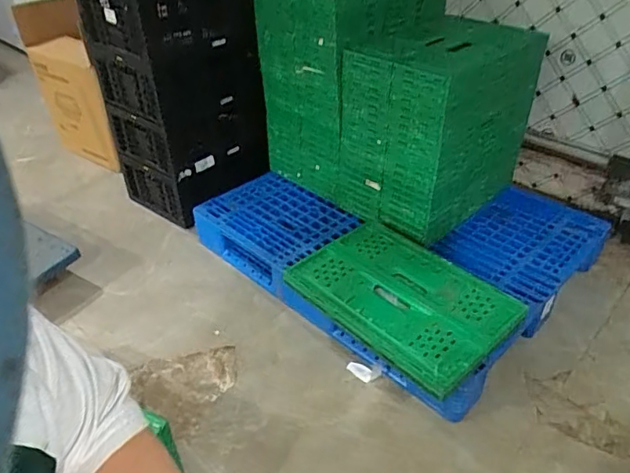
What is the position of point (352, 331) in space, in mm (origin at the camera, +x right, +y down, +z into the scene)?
(104, 265, 1442)

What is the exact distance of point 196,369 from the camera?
156.4 centimetres

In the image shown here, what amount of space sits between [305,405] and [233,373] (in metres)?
0.25

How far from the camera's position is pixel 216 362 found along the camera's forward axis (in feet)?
5.17

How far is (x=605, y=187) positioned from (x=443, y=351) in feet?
3.41

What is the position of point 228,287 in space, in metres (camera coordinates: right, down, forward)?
(-0.308, 0.181, 1.839)

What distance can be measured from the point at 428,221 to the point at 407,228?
75mm

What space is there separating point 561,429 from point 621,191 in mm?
942

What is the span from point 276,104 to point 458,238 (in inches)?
36.00

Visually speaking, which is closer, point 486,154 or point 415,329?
point 415,329

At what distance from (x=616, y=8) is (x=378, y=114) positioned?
77.2 centimetres

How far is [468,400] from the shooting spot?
1.35 meters

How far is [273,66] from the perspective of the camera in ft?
6.68

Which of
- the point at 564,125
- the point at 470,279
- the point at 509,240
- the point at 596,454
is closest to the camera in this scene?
the point at 596,454

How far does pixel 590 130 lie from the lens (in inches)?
72.73

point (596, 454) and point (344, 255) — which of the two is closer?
point (596, 454)

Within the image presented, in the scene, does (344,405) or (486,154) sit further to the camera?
(486,154)

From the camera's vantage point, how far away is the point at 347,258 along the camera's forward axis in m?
1.63

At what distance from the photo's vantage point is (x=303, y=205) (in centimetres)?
197.2

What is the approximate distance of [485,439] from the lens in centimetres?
130.5

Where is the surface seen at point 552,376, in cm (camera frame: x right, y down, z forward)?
(67.5, 39.5, 145.8)

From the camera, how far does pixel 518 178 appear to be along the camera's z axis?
2201 mm

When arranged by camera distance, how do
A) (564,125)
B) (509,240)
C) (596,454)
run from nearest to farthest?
(596,454), (509,240), (564,125)
